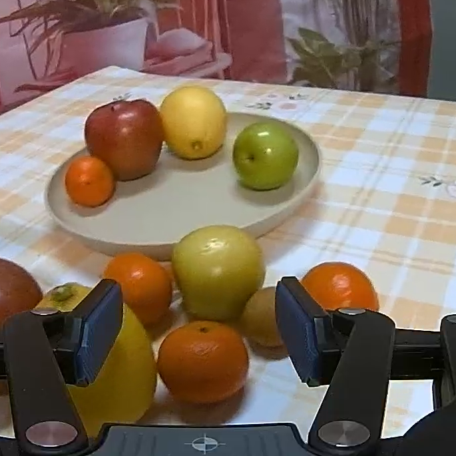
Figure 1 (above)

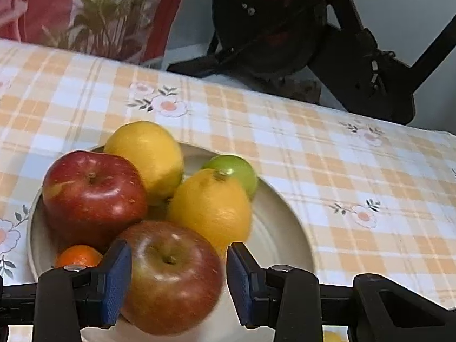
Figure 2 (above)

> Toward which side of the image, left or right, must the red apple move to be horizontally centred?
right
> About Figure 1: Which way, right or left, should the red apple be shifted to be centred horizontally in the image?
right
